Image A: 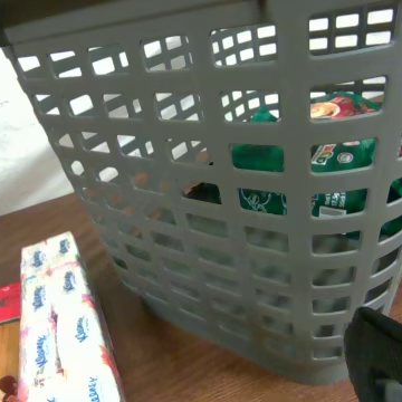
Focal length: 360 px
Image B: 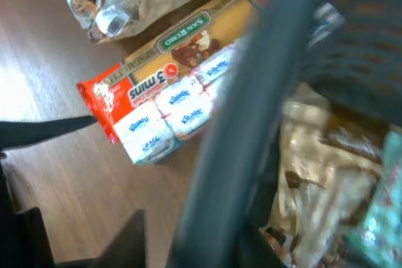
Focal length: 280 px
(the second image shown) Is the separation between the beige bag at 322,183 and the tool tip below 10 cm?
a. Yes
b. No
b
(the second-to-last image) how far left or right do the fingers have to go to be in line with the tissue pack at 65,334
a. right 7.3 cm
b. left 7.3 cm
b
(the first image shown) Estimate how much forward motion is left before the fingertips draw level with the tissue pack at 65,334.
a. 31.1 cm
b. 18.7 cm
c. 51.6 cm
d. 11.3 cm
d
